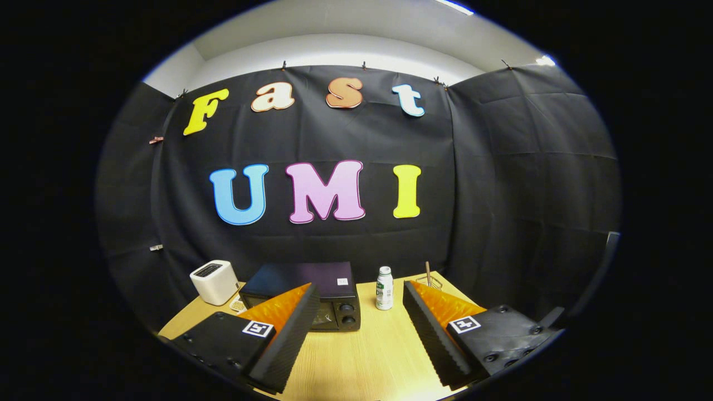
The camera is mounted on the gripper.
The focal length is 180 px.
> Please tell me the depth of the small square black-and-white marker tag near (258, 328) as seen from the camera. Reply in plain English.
From where the picture was taken, the small square black-and-white marker tag near (258, 328) is about 0.058 m away.
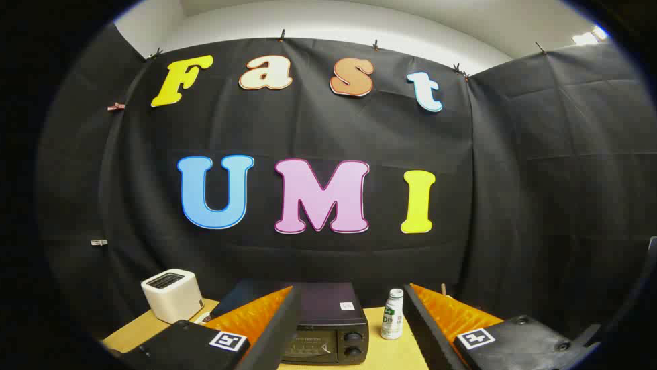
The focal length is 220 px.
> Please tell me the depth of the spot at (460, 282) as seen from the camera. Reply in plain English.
From where the picture was taken, the spot at (460, 282) is about 0.919 m away.
